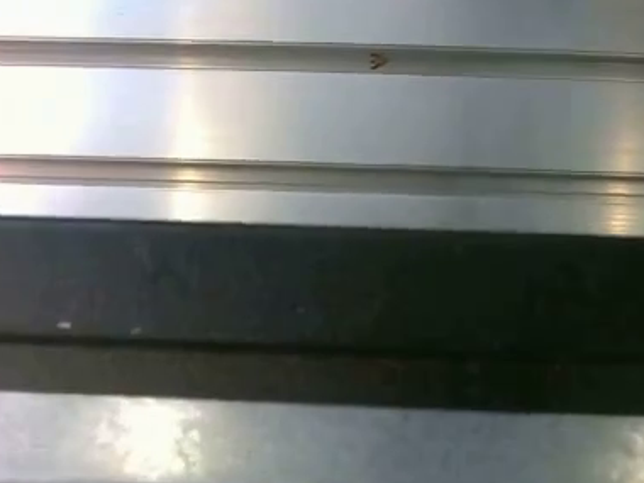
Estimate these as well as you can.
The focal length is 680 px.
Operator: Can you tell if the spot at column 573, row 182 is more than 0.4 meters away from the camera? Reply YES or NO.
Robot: NO
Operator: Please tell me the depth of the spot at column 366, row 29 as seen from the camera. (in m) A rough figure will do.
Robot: 0.23 meters
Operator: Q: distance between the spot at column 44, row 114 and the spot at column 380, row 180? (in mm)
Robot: 115 millimeters
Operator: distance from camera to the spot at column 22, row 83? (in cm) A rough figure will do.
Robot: 23 centimeters
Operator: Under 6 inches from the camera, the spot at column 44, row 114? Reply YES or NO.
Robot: NO
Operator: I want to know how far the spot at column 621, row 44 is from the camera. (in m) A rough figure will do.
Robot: 0.22 meters
